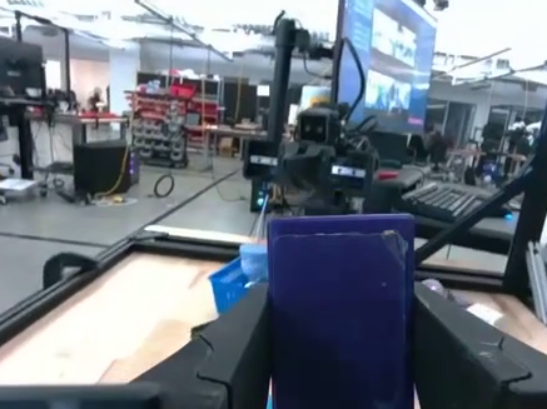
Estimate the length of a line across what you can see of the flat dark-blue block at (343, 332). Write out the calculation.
Physical size ≈ 3.2 cm
Endpoints: (272, 332), (412, 332)
Size in pixels = 412 − 272 = 140 px
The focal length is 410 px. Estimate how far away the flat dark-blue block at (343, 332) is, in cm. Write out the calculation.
Depth = focal length × physical size ÷ size in pixels = 410 × 3.2 ÷ 140 = 9.4 cm
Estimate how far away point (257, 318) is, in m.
0.082
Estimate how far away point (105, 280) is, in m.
0.633
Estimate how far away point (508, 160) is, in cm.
473.0
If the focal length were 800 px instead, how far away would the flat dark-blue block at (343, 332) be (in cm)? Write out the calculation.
Depth = focal length × physical size ÷ size in pixels = 800 × 3.2 ÷ 140 = 18.3 cm
